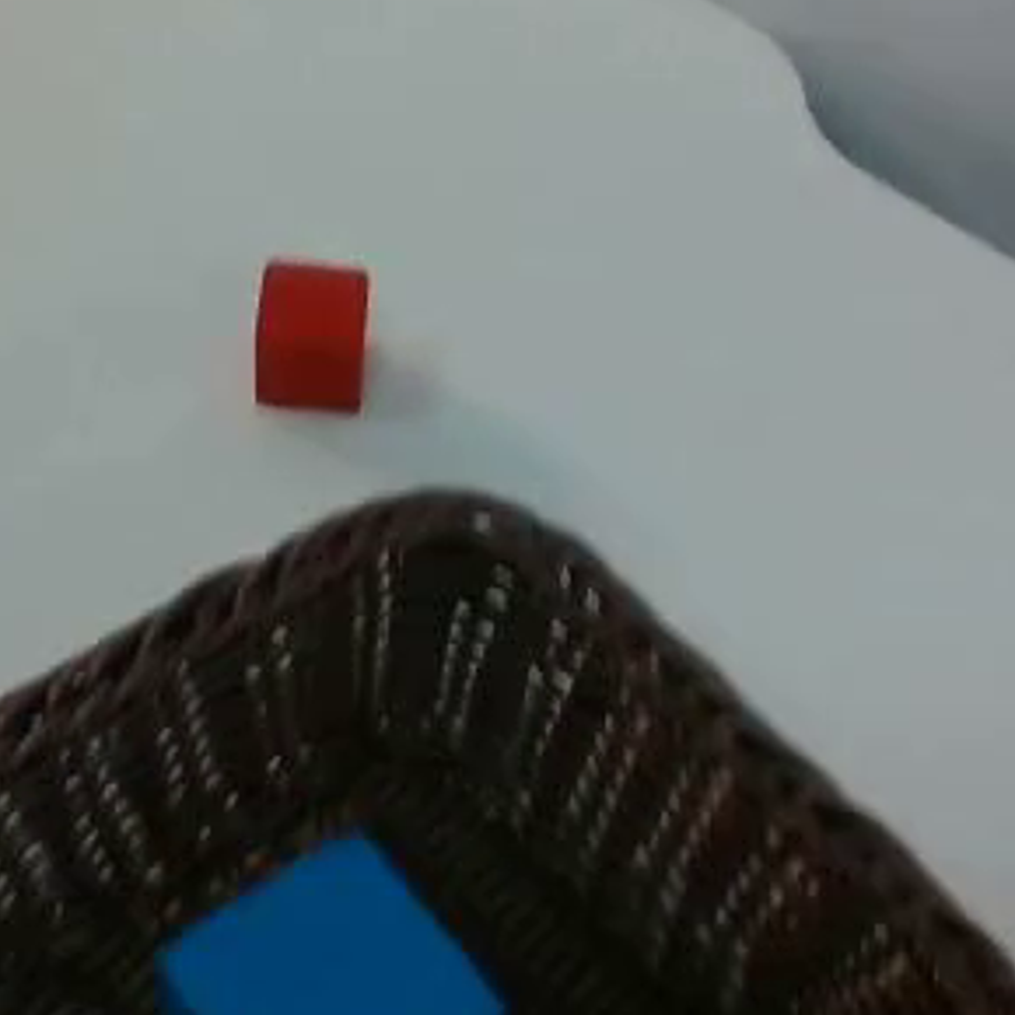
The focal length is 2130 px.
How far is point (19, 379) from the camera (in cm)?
58.8
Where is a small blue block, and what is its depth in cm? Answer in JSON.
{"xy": [327, 971], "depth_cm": 40.9}
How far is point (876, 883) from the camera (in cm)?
42.2
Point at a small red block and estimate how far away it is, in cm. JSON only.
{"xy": [313, 316], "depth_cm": 56.1}
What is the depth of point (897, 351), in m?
0.596
